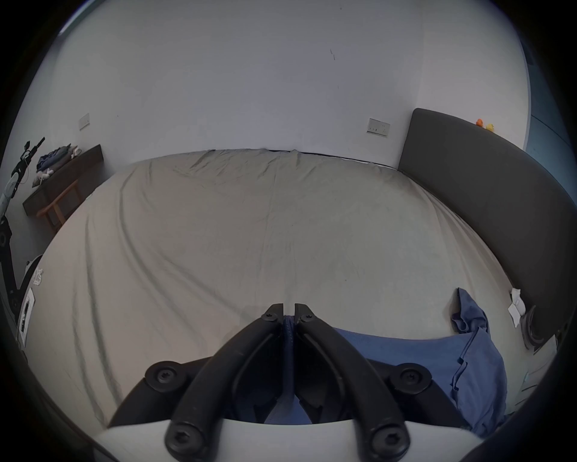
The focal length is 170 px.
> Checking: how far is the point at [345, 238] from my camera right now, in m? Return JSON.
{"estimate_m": 0.407}
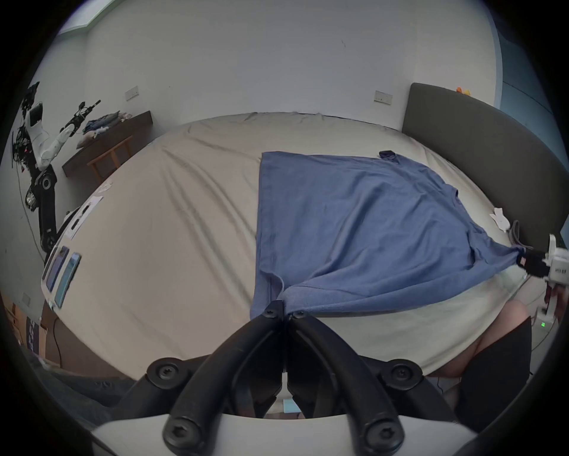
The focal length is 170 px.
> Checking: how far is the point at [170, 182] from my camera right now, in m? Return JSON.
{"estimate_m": 0.402}
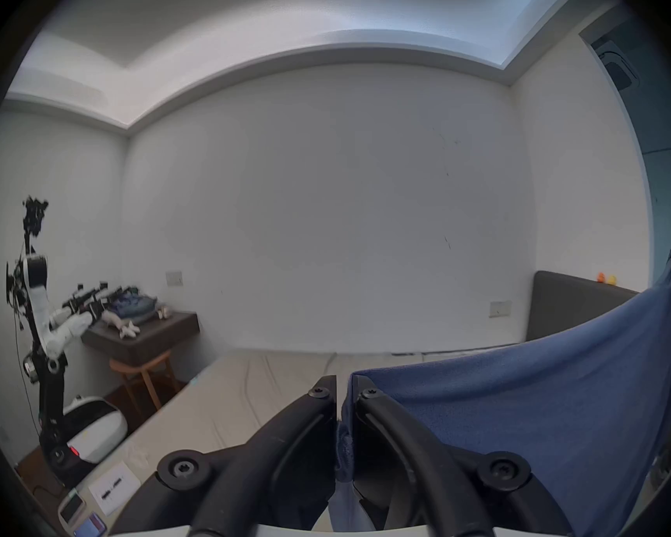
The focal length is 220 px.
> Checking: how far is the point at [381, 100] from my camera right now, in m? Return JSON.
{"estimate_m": 1.076}
